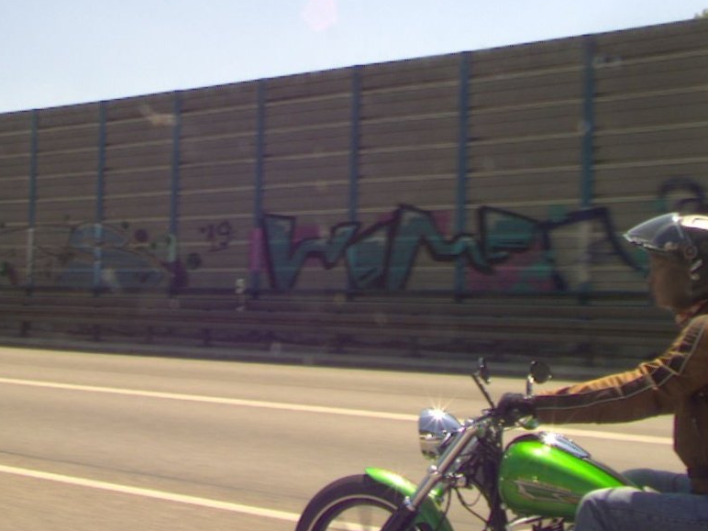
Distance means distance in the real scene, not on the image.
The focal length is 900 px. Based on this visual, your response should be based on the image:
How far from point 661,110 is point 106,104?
1102 centimetres

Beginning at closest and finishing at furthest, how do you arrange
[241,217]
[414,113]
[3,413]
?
1. [3,413]
2. [414,113]
3. [241,217]

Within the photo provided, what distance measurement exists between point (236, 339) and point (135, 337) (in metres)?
2.20

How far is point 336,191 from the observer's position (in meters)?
16.5

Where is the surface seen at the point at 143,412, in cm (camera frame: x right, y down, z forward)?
(-220, 147, 920)

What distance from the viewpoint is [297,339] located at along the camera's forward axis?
16.7 m

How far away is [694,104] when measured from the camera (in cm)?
1392

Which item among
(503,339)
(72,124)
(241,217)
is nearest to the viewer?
(503,339)

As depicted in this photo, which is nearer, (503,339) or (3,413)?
(3,413)

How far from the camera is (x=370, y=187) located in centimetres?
1618

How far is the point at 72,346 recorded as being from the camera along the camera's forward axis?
16.5m

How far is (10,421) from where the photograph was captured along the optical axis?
8478mm

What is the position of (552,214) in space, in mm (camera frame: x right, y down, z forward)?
(3098, -789, 14807)

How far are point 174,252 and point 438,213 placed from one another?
5611 millimetres

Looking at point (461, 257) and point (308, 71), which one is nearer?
point (461, 257)

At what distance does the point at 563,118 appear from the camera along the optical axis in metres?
14.8

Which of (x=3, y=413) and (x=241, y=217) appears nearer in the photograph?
(x=3, y=413)

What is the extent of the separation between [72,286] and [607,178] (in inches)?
436

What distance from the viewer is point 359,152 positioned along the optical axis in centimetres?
1629

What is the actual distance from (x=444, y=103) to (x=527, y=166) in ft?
5.93

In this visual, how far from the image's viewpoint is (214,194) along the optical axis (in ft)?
57.9

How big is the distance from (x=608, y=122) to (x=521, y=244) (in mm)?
2235

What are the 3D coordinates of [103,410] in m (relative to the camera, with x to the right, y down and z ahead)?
(-2.68, 1.49, 9.36)
